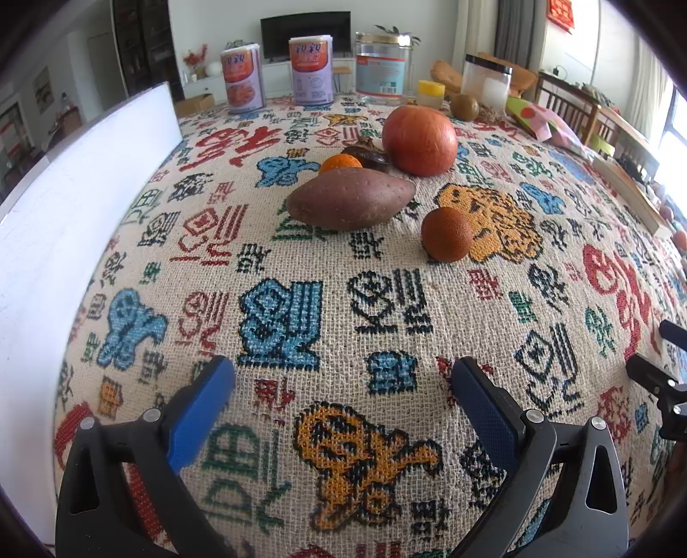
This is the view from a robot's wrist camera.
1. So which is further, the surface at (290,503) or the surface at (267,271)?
surface at (267,271)
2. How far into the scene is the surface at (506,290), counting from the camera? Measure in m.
0.136
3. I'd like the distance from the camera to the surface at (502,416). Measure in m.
0.065
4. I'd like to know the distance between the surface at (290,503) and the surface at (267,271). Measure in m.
0.120
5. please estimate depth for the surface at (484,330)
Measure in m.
0.122
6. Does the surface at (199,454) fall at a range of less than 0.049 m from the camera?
No.
